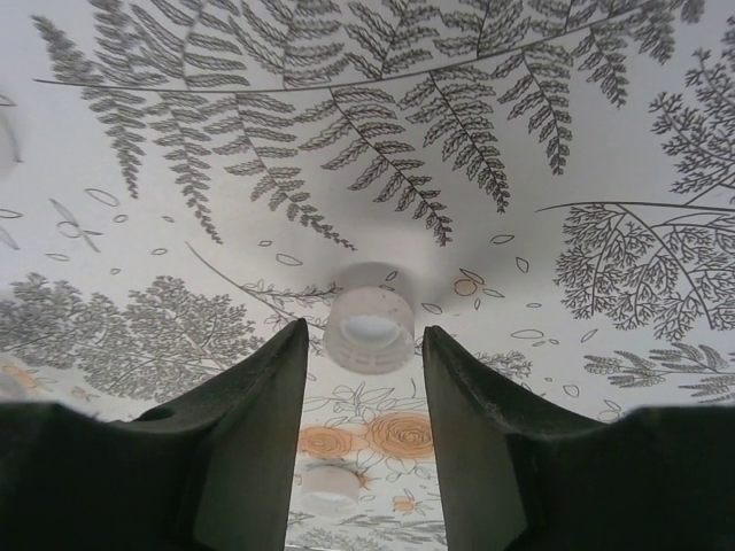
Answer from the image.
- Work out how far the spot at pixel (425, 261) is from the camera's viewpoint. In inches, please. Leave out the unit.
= 5.7
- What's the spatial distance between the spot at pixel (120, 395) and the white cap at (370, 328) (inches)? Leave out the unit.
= 5.2
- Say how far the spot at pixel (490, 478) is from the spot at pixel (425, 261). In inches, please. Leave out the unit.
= 3.4
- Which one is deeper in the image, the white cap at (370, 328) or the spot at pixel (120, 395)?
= spot at pixel (120, 395)
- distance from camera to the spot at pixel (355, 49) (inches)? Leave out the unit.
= 4.2
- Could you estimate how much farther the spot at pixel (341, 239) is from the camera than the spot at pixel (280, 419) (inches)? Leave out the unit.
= 1.5
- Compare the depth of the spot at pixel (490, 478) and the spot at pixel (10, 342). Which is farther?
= spot at pixel (10, 342)
